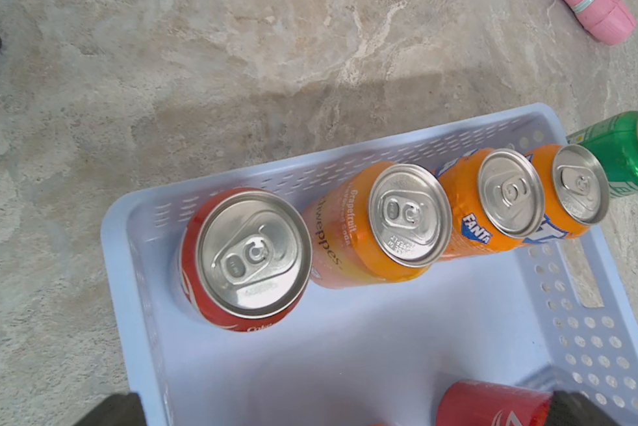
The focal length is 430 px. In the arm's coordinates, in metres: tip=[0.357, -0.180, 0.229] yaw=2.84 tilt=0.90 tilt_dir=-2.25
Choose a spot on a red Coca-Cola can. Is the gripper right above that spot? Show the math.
Red Coca-Cola can: pixel (242, 252)
Where the gripper would land: (209, 357)
Offset right in the picture ≈ -0.005 m (as if seen from straight overhead; perspective puts the point's pixel right of the landing spot)
Offset up in the picture ≈ 0.044 m
Picture right, in the arm's axes = (cos(yaw), sin(yaw)) = (cos(2.84), sin(2.84)) = (-0.955, 0.297)
Picture up, in the arm's axes = (-sin(yaw), cos(yaw)) = (-0.297, -0.955)
Move = offset right × picture right + offset up × picture up = -0.005 × (-0.955, 0.297) + 0.044 × (-0.297, -0.955) = (-0.008, -0.044) m
New position = tip + move = (0.357, -0.180) + (-0.008, -0.044) = (0.349, -0.224) m
Length of the move = √((-0.008)² + (-0.044)²) = 0.045 m
Lined up (within 0.02 m)? 0.045 ≥ 0.02, so no
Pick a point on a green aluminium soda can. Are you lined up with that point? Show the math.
Green aluminium soda can: pixel (632, 142)
Where the gripper would land: (209, 357)
Offset right in the picture ≈ 0.294 m
Offset up in the picture ≈ 0.143 m
Picture right, in the arm's axes = (cos(yaw), sin(yaw)) = (cos(2.84), sin(2.84)) = (-0.955, 0.297)
Picture up, in the arm's axes = (-sin(yaw), cos(yaw)) = (-0.297, -0.955)
Move = offset right × picture right + offset up × picture up = 0.294 × (-0.955, 0.297) + 0.143 × (-0.297, -0.955) = (-0.323, -0.049) m
New position = tip + move = (0.357, -0.180) + (-0.323, -0.049) = (0.034, -0.229) m
Length of the move = √((-0.323)² + (-0.049)²) = 0.327 m
Lined up (within 0.02 m)? 0.327 ≥ 0.02, so no
